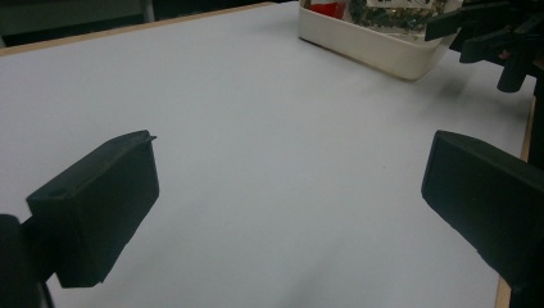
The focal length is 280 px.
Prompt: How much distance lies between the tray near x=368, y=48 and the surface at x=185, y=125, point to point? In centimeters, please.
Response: ~28.8cm

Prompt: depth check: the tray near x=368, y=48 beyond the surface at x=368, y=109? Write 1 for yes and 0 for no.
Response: 1

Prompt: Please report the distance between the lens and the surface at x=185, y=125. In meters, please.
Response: ~0.263m

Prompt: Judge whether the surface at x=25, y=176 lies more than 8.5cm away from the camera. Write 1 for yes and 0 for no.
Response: 1

